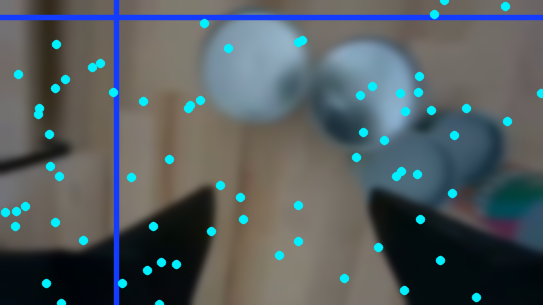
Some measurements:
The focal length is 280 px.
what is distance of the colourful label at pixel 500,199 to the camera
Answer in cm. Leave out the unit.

21.0

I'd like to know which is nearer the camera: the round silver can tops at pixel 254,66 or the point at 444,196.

round silver can tops at pixel 254,66

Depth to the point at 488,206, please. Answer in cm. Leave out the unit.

21.9

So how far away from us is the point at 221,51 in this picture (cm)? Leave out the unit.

16.2

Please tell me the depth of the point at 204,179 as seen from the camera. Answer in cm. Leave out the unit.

28.2

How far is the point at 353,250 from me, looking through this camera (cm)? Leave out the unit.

28.7

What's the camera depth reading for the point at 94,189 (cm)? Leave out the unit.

29.3

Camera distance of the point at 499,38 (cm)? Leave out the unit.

23.4

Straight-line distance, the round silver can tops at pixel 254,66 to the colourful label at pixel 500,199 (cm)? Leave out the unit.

21.1

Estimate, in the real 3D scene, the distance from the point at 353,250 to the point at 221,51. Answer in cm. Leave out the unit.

23.4

